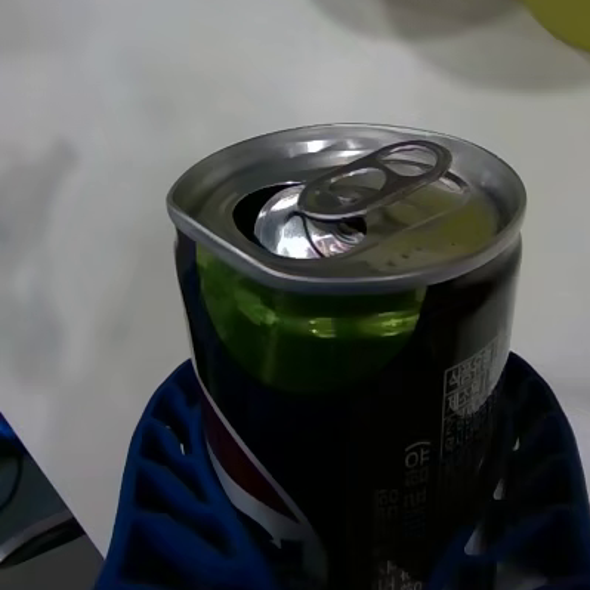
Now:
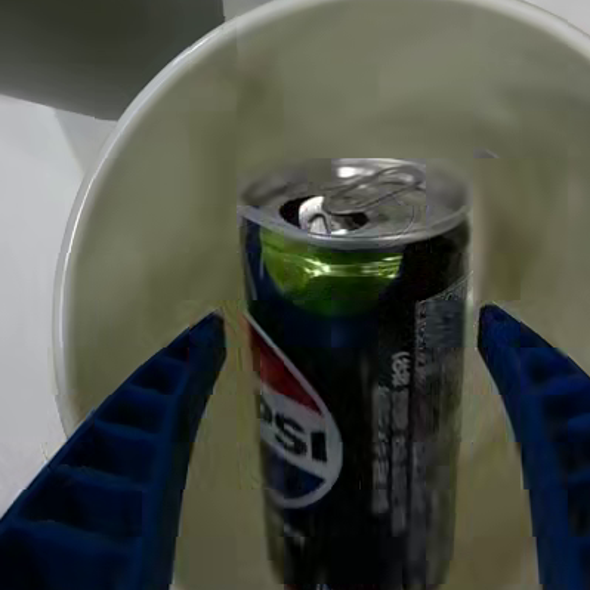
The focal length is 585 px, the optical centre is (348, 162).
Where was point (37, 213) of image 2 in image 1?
[256, 16]
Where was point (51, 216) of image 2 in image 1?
[269, 13]
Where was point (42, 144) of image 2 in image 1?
out of view
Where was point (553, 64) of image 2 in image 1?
out of view
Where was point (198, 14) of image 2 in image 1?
out of view
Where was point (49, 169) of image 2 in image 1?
out of view
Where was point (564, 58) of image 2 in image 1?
out of view
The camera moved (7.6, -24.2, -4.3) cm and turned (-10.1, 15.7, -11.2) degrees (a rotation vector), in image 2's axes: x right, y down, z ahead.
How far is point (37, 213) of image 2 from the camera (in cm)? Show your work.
Match in image 1: (256, 16)
Lens distortion: small
Without the rotation = (256, 16) rotated by (10.1, -15.7, 11.2) degrees = (115, -152)
Parallax in y = -152 − 213 = -365 px
Pixels from centre = -152 − 162 = -314 px
Depth = (focal length × move down − pixels from centre × move ahead) / parallax = (585 × (-24.2) − (-314) × (-4.3)) / (-365) = (-14157 − 1350.2) / (-365) = -15507.2 / (-365) = 42.5 cm
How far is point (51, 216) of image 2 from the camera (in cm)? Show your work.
Match in image 1: (269, 13)
Lens distortion: small
Without the rotation = (269, 13) rotated by (10.1, -15.7, 11.2) degrees = (131, -151)
Parallax in y = -151 − 216 = -367 px
Pixels from centre = -151 − 162 = -313 px
Depth = (focal length × move down − pixels from centre × move ahead) / parallax = (585 × (-24.2) − (-313) × (-4.3)) / (-367) = (-14157 − 1345.9) / (-367) = -15502.9 / (-367) = 42.2 cm
